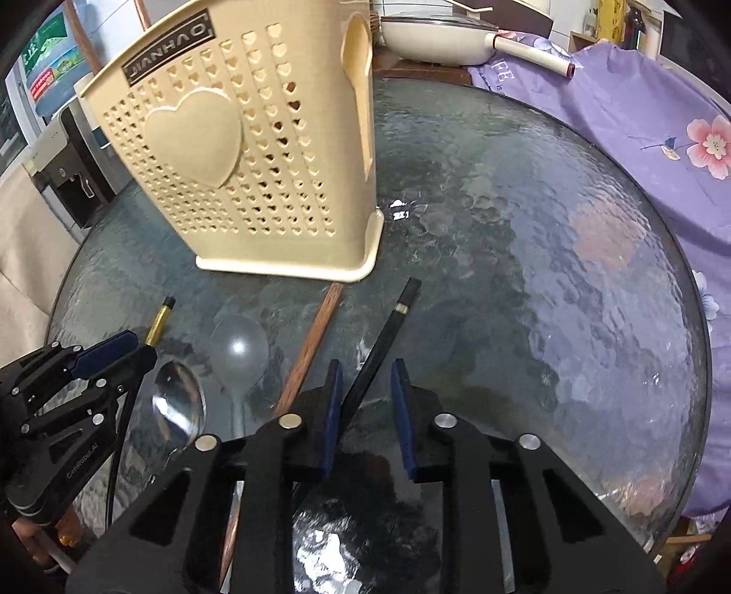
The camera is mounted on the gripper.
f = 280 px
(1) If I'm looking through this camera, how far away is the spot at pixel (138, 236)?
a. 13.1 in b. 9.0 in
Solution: b
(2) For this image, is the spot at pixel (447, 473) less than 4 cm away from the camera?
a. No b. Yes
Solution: a
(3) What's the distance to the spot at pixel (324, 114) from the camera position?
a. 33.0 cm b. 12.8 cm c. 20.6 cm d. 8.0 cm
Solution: d
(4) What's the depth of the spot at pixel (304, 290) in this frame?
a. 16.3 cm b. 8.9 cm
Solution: a
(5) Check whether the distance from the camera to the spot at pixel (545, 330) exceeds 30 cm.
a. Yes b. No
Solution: b
